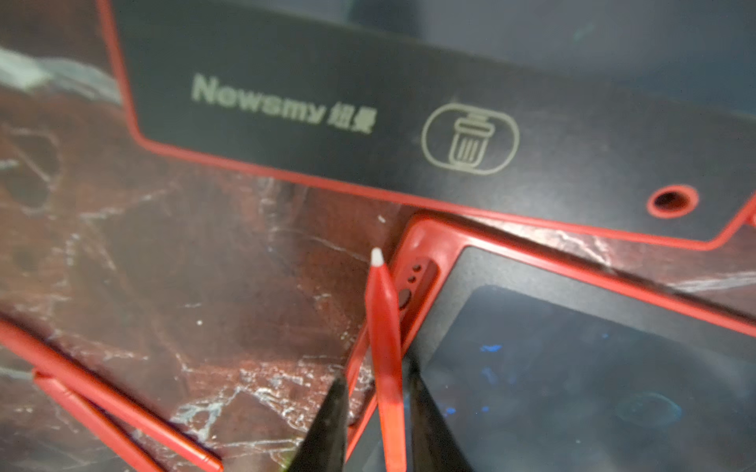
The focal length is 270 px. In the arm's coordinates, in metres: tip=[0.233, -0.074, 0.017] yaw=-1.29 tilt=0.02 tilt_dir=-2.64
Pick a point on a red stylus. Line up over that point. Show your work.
Red stylus: pixel (382, 300)
Where the gripper would land: (377, 384)
Error right in the picture: about 0.001 m
Error up in the picture: about 0.039 m
Picture right, in the arm's axes = (cos(yaw), sin(yaw)) = (cos(-1.29), sin(-1.29)) = (0.277, -0.961)
Picture up, in the arm's axes = (-sin(yaw), cos(yaw)) = (0.961, 0.277)
Move = error right * picture right + error up * picture up = 0.001 * (0.277, -0.961) + 0.039 * (0.961, 0.277) = (0.038, 0.010) m
New position = tip + move = (0.233, -0.074) + (0.038, 0.010) = (0.271, -0.064) m
Length of the move = sqrt(0.038^2 + 0.010^2) = 0.039 m
Lined up already (within 0.02 m)? 0.039 >= 0.02, so no
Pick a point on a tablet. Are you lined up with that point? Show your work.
Tablet: pixel (581, 369)
Where the gripper would land: (377, 384)
Error right in the picture: about 0.071 m
Error up in the picture: about 0.008 m
Picture right, in the arm's axes = (cos(yaw), sin(yaw)) = (cos(-1.29), sin(-1.29)) = (0.277, -0.961)
Picture up, in the arm's axes = (-sin(yaw), cos(yaw)) = (0.961, 0.277)
Move = error right * picture right + error up * picture up = 0.071 * (0.277, -0.961) + 0.008 * (0.961, 0.277) = (0.027, -0.066) m
New position = tip + move = (0.233, -0.074) + (0.027, -0.066) = (0.260, -0.140) m
Length of the move = sqrt(0.027^2 + (-0.066)^2) = 0.071 m
Lined up (within 0.02 m)? 0.071 >= 0.02, so no
